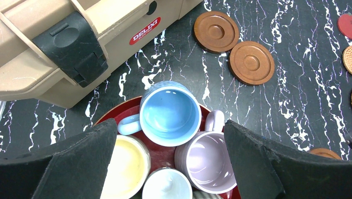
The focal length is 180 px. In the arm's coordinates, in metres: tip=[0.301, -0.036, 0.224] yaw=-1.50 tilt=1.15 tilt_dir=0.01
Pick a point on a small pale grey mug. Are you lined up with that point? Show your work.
Small pale grey mug: at (168, 186)
Spot straight below the gripper: (159, 135)
Error right in the picture: about 0.014 m
Error up in the picture: about -0.072 m
Picture right, in the arm's axes = (cos(yaw), sin(yaw)) = (cos(-1.50), sin(-1.50)) = (0.071, -0.997)
Picture up, in the arm's axes = (-sin(yaw), cos(yaw)) = (0.997, 0.071)
Move = error right * picture right + error up * picture up = 0.014 * (0.071, -0.997) + (-0.072) * (0.997, 0.071) = (-0.071, -0.019) m
Target = tip + move = (0.301, -0.036) + (-0.071, -0.019) = (0.230, -0.055) m
Distance to move = sqrt((-0.071)^2 + (-0.019)^2) = 0.073 m
Lined up (within 0.02 m)? 0.073 >= 0.02, so no
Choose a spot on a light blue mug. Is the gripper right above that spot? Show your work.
Light blue mug: at (168, 112)
Spot straight below the gripper: (159, 135)
Error right in the picture: about 0.019 m
Error up in the picture: about 0.047 m
Picture right, in the arm's axes = (cos(yaw), sin(yaw)) = (cos(-1.50), sin(-1.50)) = (0.071, -0.997)
Picture up, in the arm's axes = (-sin(yaw), cos(yaw)) = (0.997, 0.071)
Move = error right * picture right + error up * picture up = 0.019 * (0.071, -0.997) + 0.047 * (0.997, 0.071) = (0.048, -0.016) m
Target = tip + move = (0.301, -0.036) + (0.048, -0.016) = (0.349, -0.052) m
Distance to move = sqrt(0.048^2 + (-0.016)^2) = 0.051 m
Lined up (within 0.02 m)? 0.051 >= 0.02, so no
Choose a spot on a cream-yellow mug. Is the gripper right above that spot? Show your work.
Cream-yellow mug: at (124, 166)
Spot straight below the gripper: (159, 135)
Error right in the picture: about -0.049 m
Error up in the picture: about -0.044 m
Picture right, in the arm's axes = (cos(yaw), sin(yaw)) = (cos(-1.50), sin(-1.50)) = (0.071, -0.997)
Picture up, in the arm's axes = (-sin(yaw), cos(yaw)) = (0.997, 0.071)
Move = error right * picture right + error up * picture up = -0.049 * (0.071, -0.997) + (-0.044) * (0.997, 0.071) = (-0.047, 0.046) m
Target = tip + move = (0.301, -0.036) + (-0.047, 0.046) = (0.254, 0.010) m
Distance to move = sqrt((-0.047)^2 + 0.046^2) = 0.066 m
Lined up (within 0.02 m)? 0.066 >= 0.02, so no
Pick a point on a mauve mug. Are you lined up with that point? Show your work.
Mauve mug: at (207, 164)
Spot straight below the gripper: (159, 135)
Error right in the picture: about 0.094 m
Error up in the picture: about -0.046 m
Picture right, in the arm's axes = (cos(yaw), sin(yaw)) = (cos(-1.50), sin(-1.50)) = (0.071, -0.997)
Picture up, in the arm's axes = (-sin(yaw), cos(yaw)) = (0.997, 0.071)
Move = error right * picture right + error up * picture up = 0.094 * (0.071, -0.997) + (-0.046) * (0.997, 0.071) = (-0.039, -0.097) m
Target = tip + move = (0.301, -0.036) + (-0.039, -0.097) = (0.262, -0.133) m
Distance to move = sqrt((-0.039)^2 + (-0.097)^2) = 0.105 m
Lined up (within 0.02 m)? 0.105 >= 0.02, so no
